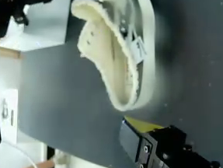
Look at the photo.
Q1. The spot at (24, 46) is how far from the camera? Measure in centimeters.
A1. It's about 59.5cm away.

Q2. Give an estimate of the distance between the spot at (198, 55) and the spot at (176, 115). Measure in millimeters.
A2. Approximately 100mm.

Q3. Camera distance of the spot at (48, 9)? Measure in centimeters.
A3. It's about 42.9cm away.

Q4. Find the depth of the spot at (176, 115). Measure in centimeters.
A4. Estimated at 25.8cm.

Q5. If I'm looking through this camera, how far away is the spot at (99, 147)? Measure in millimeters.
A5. I'd say 360mm.

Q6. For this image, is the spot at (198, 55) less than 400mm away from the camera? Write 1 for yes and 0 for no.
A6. 1

